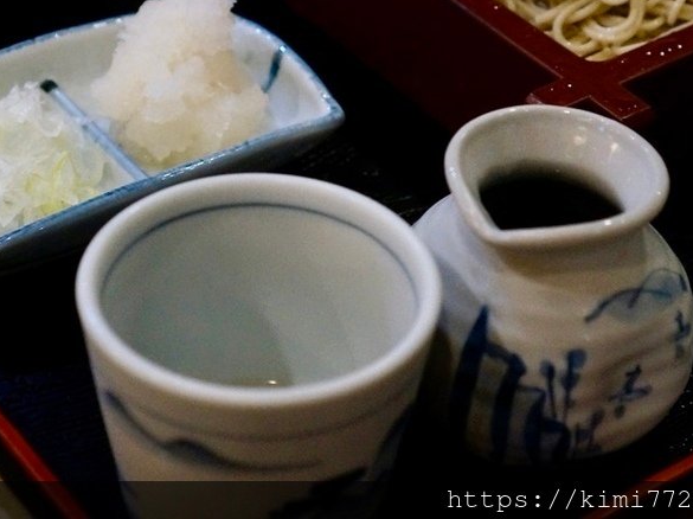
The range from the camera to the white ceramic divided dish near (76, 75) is 619 mm.
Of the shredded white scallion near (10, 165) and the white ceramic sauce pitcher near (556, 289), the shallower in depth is the white ceramic sauce pitcher.
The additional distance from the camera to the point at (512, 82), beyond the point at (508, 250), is 114 mm.
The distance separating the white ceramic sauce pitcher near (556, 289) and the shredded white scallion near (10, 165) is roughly 159 mm.
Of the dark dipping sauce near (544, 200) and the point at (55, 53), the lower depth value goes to the dark dipping sauce near (544, 200).
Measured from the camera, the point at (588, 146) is 513 mm away.
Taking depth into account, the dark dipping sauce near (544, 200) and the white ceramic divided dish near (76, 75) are 167 mm apart.
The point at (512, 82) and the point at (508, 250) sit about 121 mm from each other.
